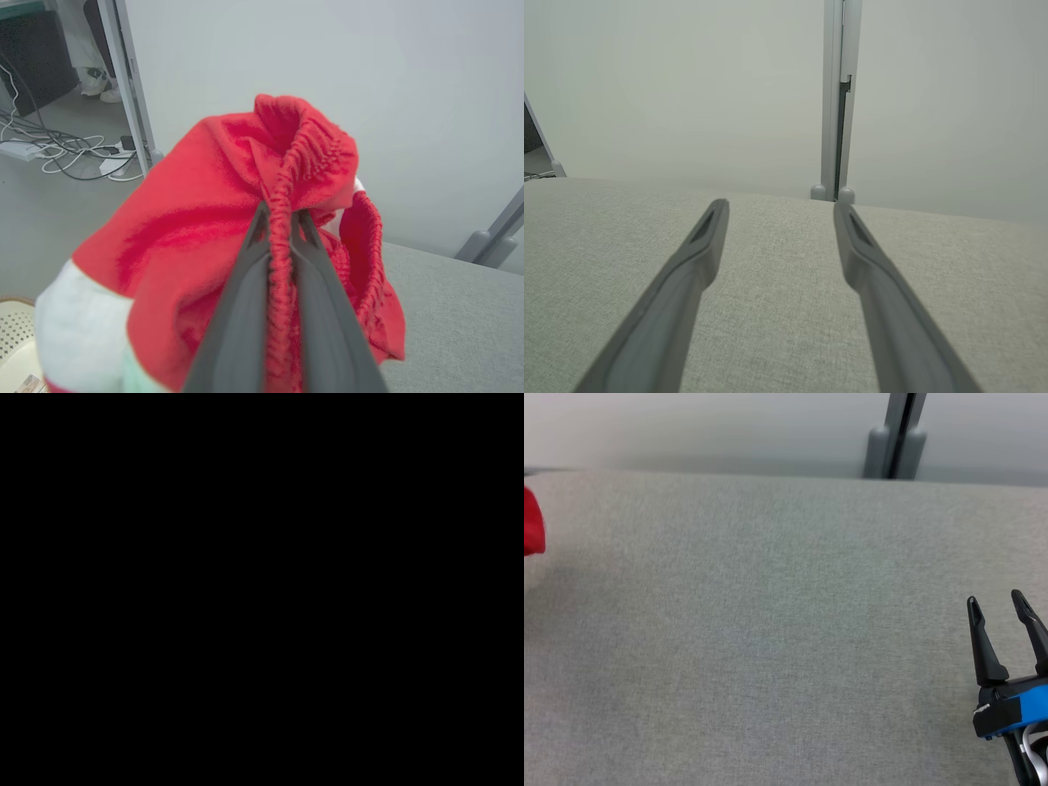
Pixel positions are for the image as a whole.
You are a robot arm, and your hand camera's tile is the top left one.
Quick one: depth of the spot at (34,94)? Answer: roughly 157.8 cm
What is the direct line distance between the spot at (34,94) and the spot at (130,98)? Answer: roughly 109.5 cm
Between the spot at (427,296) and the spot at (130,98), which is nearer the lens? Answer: the spot at (427,296)
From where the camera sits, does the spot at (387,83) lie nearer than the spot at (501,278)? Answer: no
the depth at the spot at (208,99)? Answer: roughly 69.3 cm
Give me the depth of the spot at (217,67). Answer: roughly 63.0 cm
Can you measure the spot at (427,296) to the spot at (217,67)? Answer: roughly 62.3 cm
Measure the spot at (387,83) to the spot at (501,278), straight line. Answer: roughly 41.0 cm
